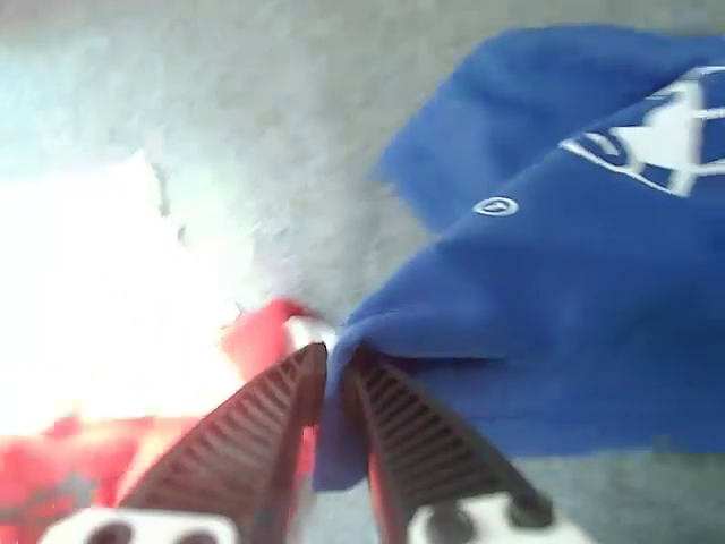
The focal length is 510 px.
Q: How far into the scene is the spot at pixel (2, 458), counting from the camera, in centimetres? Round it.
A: 24
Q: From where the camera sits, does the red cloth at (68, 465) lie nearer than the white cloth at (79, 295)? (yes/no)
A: Yes
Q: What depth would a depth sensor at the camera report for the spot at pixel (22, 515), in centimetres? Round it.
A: 25
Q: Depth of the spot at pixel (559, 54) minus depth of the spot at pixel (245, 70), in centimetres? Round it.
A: -8
